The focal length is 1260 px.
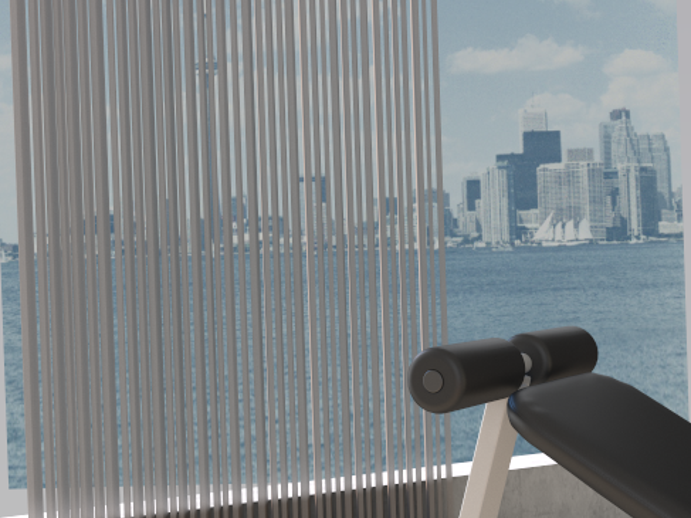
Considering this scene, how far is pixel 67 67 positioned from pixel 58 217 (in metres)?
0.34

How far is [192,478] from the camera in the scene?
2.99 metres

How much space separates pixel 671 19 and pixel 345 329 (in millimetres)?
30688

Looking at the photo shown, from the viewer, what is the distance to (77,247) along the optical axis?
2.88 metres

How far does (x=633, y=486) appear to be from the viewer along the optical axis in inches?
56.7

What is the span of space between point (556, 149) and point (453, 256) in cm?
381

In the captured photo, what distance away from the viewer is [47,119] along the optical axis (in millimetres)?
2856

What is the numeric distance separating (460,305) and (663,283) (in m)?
5.21

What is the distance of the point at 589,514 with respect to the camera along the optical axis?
3591mm

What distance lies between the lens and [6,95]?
33283 mm

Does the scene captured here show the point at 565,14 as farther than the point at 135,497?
Yes

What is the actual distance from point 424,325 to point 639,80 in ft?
98.8

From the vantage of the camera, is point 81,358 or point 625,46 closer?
point 81,358

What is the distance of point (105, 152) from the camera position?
9.68 feet

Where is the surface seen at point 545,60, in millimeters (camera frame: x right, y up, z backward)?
(5136, 5095, -32261)

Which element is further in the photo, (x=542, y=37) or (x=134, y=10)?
(x=542, y=37)

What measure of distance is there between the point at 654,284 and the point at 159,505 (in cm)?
3028

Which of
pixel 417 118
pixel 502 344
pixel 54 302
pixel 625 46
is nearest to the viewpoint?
pixel 502 344

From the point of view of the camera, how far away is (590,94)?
106ft

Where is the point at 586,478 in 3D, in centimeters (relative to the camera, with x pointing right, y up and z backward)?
(28, -26, -147)

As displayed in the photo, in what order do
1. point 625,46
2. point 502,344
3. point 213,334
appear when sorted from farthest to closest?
point 625,46 > point 213,334 > point 502,344

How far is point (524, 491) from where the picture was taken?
3495 millimetres

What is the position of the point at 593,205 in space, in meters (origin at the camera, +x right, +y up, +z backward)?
(6.37, 1.38, -32.19)
